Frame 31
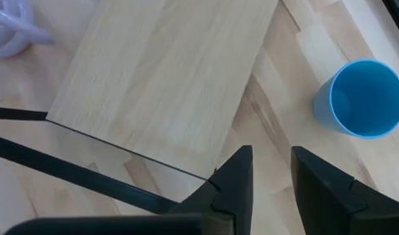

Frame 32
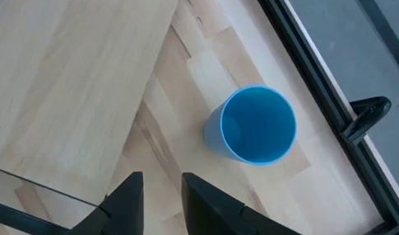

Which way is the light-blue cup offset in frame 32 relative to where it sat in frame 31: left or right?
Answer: Left.
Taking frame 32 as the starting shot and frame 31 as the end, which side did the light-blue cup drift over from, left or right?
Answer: Left.
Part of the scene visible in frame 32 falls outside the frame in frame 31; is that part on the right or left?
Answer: Right.
